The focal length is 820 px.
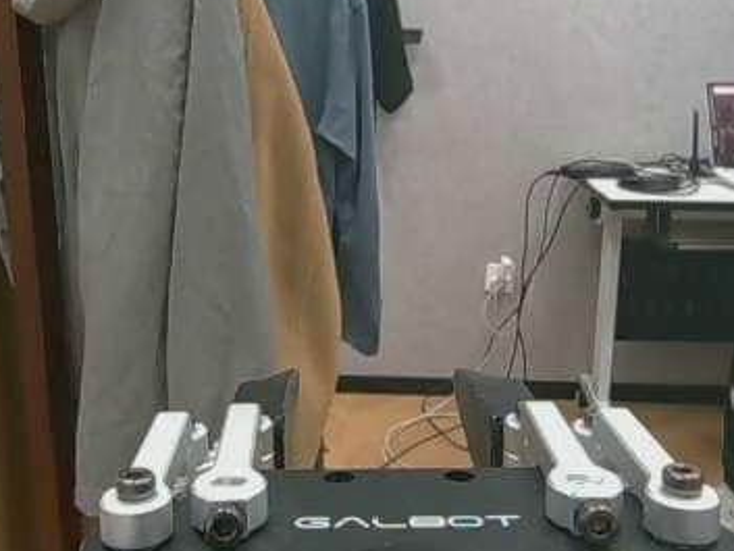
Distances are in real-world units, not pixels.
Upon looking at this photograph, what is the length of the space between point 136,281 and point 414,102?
67.61 inches

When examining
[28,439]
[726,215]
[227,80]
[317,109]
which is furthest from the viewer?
[726,215]

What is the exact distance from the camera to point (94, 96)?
782mm

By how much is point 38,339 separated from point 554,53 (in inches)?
72.55

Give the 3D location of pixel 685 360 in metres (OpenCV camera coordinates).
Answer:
(0.990, 0.260, 2.618)

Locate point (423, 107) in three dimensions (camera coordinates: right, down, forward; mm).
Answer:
(165, -499, 2399)

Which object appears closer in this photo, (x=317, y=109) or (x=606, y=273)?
(x=317, y=109)

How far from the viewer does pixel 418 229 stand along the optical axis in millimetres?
2519

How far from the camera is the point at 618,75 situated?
2371 mm

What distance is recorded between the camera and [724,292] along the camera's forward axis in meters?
2.337

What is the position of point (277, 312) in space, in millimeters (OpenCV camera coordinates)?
(-98, 39, 908)

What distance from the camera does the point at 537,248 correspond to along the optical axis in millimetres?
2514

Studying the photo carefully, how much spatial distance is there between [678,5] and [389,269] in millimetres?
1136

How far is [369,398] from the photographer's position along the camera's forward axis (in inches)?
104.26

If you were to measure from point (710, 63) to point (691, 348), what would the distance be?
872 mm

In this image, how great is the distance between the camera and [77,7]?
79.1cm

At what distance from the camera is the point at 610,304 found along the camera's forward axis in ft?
7.519

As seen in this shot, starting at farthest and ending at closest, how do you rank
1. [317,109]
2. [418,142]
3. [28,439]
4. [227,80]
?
1. [418,142]
2. [317,109]
3. [28,439]
4. [227,80]

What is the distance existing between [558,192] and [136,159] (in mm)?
1878

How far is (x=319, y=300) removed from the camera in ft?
3.095

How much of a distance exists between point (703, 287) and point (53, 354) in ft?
6.262

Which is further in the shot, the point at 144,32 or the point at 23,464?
the point at 23,464

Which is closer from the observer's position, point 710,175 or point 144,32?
point 144,32
